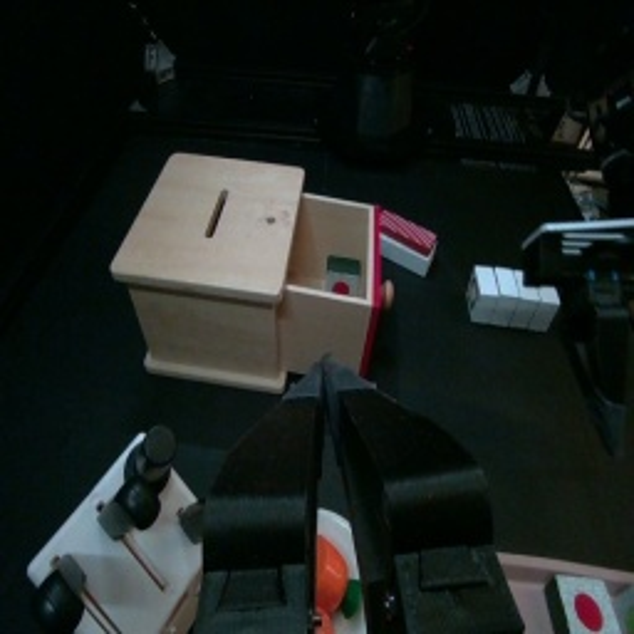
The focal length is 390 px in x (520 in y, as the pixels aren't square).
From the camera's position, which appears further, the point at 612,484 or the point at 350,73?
the point at 350,73

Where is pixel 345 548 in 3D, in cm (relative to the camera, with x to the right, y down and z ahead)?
(2.3, 14.7, 33.1)

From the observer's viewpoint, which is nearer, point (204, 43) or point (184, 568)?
point (184, 568)

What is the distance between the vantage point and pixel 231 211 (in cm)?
41.1

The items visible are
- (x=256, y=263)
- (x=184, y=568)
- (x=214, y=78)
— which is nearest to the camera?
(x=184, y=568)

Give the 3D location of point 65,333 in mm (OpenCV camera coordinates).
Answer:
(-312, 12, 475)

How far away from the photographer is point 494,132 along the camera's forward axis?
76.5 centimetres

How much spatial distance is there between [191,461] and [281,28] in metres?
0.708

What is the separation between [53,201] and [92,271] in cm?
13.7

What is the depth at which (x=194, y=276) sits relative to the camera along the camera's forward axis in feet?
1.191

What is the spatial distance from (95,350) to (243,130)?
0.410 metres

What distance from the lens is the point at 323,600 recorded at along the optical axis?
0.961ft

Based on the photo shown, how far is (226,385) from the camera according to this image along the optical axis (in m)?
0.440

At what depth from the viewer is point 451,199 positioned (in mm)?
651

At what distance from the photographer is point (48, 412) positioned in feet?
1.365

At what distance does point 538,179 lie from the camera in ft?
2.280

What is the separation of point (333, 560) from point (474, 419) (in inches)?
8.45

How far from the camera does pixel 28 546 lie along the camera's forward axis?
0.344 meters

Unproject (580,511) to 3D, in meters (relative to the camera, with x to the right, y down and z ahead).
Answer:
(0.258, 0.141, 0.378)

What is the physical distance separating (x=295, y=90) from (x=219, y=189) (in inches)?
18.46

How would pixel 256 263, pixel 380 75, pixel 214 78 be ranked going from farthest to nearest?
pixel 214 78 → pixel 380 75 → pixel 256 263

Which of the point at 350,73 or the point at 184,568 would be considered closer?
the point at 184,568

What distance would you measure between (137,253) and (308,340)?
180 mm
